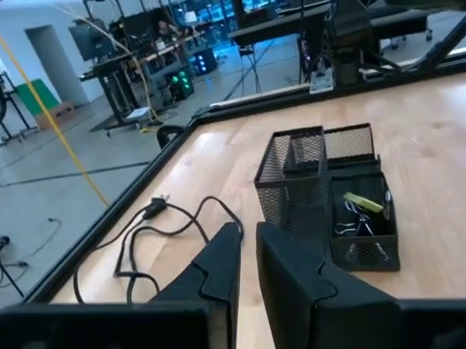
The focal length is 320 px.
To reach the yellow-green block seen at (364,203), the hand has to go right.
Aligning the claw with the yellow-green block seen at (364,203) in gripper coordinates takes 0.127 m to the right and 0.065 m down.
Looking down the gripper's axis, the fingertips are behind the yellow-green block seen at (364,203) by 0.168 m.
